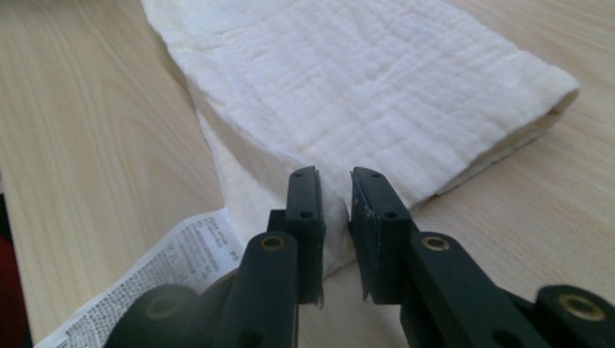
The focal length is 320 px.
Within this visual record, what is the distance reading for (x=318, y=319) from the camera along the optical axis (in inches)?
4.30

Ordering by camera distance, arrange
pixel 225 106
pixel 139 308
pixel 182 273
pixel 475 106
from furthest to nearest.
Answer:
pixel 225 106 → pixel 475 106 → pixel 182 273 → pixel 139 308

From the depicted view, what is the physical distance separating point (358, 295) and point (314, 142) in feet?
0.201

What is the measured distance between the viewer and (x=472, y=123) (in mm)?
129

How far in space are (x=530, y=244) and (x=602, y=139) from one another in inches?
2.19

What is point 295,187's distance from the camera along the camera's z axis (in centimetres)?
8.8

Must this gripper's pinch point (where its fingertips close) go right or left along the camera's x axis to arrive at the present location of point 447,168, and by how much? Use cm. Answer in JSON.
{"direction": "right", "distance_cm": 4.6}

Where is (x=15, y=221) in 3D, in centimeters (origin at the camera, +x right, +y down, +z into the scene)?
(-14.2, 2.3, 15.3)

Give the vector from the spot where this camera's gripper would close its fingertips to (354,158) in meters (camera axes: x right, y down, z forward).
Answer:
(0.009, -0.014, 0.008)

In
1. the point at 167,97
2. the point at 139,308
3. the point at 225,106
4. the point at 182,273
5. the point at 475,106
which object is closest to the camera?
the point at 139,308

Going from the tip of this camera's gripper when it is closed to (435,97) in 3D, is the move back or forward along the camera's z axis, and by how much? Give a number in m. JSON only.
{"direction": "forward", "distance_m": 0.026}

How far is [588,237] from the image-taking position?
107 millimetres

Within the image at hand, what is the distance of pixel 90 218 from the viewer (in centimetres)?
14.6

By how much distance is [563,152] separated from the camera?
0.404 feet

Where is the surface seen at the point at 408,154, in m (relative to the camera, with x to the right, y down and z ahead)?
(0.038, -0.008, 0.116)

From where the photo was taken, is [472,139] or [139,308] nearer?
[139,308]

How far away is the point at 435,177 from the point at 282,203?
0.190ft

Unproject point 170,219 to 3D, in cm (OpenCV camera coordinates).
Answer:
(-6.0, 2.0, 13.8)

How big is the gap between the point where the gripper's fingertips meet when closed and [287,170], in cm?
1.9

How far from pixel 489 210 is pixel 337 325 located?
7.0 cm

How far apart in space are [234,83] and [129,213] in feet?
0.271

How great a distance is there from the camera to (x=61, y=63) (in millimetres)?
214

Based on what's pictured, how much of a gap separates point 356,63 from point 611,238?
0.404 feet

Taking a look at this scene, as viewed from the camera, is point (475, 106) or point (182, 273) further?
point (475, 106)

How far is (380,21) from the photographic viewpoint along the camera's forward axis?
16.9 cm

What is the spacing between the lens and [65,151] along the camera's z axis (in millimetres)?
170

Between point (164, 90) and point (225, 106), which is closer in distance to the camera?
point (225, 106)
